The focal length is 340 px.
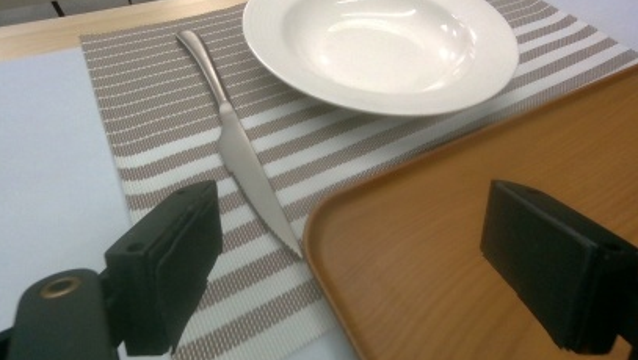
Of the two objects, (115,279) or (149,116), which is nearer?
(115,279)

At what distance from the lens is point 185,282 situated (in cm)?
7.6

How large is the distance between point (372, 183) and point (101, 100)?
0.199 metres

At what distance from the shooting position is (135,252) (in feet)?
0.207

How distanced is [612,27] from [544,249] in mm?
421

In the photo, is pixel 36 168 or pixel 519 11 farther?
pixel 519 11

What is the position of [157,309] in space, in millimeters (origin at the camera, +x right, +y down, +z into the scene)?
(-31, 25, 66)

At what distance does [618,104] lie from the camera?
0.272m

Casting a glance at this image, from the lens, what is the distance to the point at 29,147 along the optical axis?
0.211 metres

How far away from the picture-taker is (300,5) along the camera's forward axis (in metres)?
0.288

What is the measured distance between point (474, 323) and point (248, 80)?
0.724 ft

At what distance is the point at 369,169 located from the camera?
0.221 meters

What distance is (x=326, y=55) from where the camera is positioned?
0.280m

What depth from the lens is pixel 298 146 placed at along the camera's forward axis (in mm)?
227

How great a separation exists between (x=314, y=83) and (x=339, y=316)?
0.142m

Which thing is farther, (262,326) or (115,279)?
(262,326)

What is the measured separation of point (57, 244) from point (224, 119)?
118 mm

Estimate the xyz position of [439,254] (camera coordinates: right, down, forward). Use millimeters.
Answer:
(66, 40, 185)

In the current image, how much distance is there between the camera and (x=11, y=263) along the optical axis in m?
0.167

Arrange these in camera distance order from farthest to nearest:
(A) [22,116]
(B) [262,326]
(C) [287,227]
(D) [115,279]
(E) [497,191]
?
(A) [22,116] → (C) [287,227] → (B) [262,326] → (E) [497,191] → (D) [115,279]

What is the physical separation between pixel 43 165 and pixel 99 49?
0.394 ft

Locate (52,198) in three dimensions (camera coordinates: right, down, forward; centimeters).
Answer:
(-15.1, 1.0, 19.1)

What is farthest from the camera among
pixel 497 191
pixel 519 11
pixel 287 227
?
pixel 519 11
